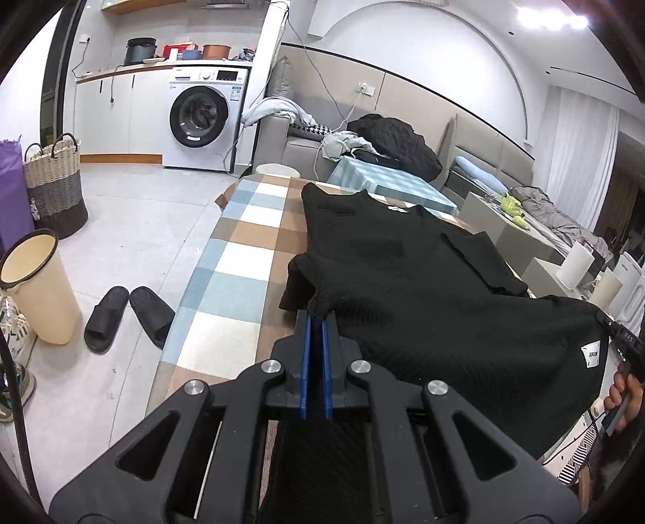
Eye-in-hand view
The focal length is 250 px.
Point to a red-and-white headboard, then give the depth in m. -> I'd need a view that shows the red-and-white headboard, and this one doesn't.
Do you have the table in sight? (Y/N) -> Y
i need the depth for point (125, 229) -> around 1.19 m
